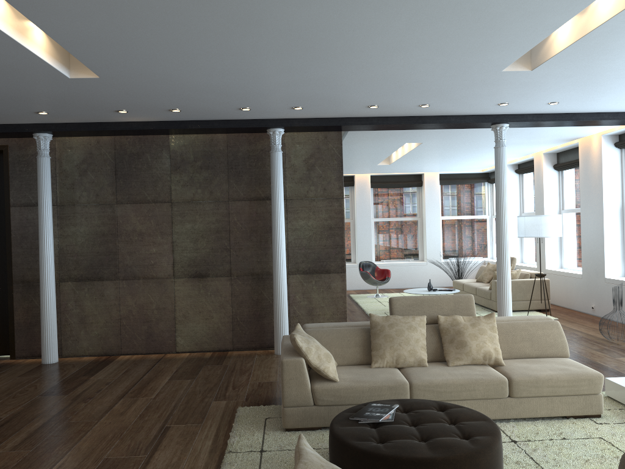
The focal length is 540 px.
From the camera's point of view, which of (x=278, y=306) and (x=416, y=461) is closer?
(x=416, y=461)

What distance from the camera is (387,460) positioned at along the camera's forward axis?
291cm

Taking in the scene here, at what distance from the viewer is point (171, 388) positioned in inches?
218

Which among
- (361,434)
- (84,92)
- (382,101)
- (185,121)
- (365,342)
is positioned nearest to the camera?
(361,434)

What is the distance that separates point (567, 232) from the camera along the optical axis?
34.8ft

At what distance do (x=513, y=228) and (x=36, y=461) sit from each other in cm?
1124

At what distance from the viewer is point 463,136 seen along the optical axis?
8548 mm

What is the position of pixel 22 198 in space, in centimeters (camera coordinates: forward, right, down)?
(709, -380, -47)

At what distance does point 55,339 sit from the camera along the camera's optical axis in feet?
22.5

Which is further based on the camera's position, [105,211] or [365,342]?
[105,211]

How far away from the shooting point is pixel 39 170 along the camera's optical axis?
6.81m

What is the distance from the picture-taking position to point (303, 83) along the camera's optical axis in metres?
5.21

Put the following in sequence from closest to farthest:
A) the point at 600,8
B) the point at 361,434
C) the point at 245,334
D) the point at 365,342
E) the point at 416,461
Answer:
the point at 416,461, the point at 361,434, the point at 600,8, the point at 365,342, the point at 245,334

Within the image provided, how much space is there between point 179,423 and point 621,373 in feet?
14.7

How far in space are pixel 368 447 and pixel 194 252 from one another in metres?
4.67

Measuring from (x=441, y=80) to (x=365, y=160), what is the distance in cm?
598

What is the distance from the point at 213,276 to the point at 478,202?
9.51 metres

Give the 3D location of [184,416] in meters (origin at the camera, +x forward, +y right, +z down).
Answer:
(4.68, -1.11, 1.58)

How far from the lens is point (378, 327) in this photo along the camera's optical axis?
4750 mm

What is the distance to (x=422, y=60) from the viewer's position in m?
4.61

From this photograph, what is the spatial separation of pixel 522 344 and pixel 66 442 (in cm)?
387

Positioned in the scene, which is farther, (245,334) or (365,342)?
(245,334)

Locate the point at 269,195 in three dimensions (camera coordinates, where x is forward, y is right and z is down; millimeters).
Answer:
(7228, -575, -526)
